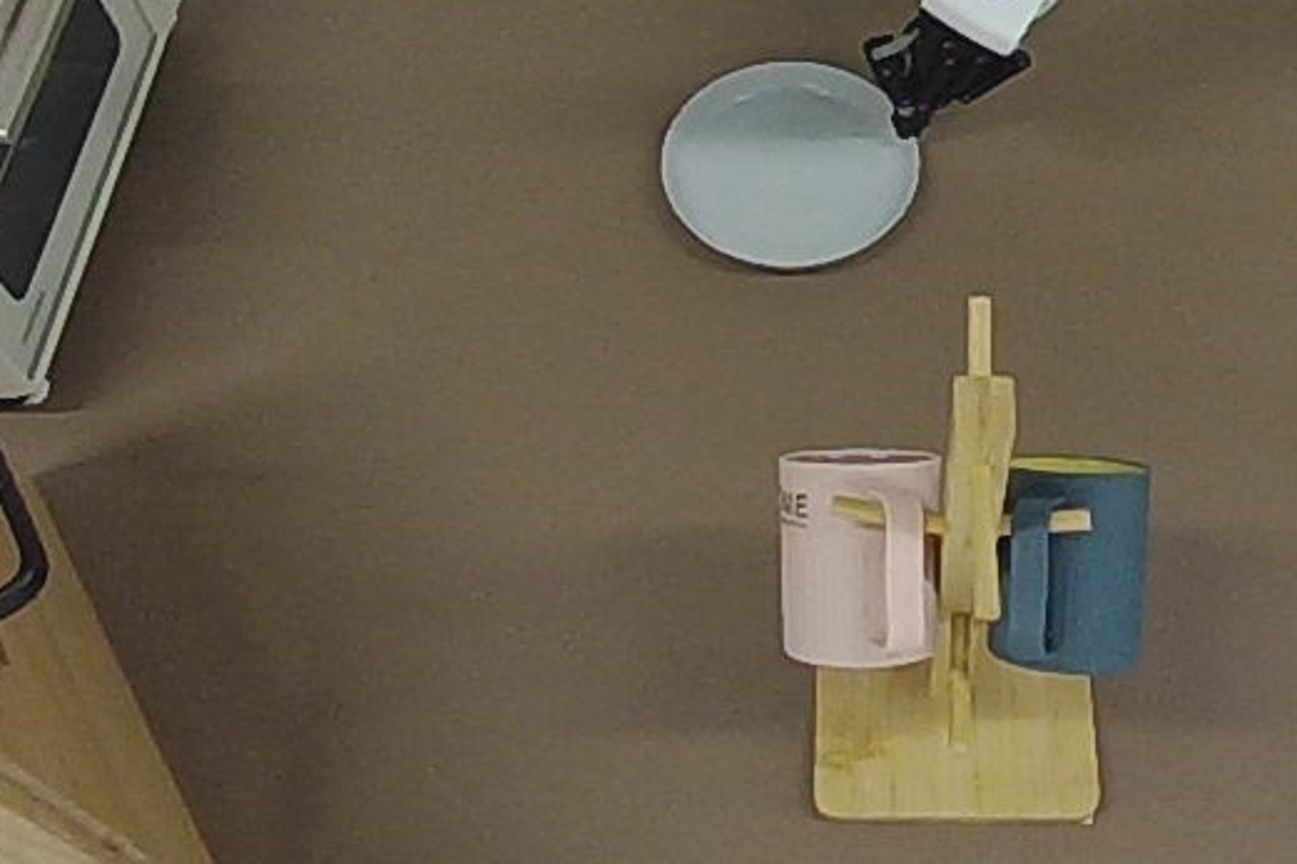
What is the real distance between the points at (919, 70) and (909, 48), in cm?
2.7
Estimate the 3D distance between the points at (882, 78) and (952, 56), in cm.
5.0
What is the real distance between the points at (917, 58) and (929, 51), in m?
0.010
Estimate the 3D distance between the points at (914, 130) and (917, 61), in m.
0.095
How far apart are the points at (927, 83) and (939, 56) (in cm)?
2.6
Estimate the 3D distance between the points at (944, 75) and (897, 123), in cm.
7.4
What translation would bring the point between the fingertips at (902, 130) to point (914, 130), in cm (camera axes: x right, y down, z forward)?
0.9, 0.1, -1.1
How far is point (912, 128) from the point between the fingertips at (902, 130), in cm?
2.2
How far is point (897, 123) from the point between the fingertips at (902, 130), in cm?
2.5
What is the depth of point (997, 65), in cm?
109.0
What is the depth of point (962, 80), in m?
1.069
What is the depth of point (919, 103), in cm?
108.5
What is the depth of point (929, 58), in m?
1.040
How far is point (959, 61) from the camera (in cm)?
105.3
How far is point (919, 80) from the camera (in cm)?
107.0
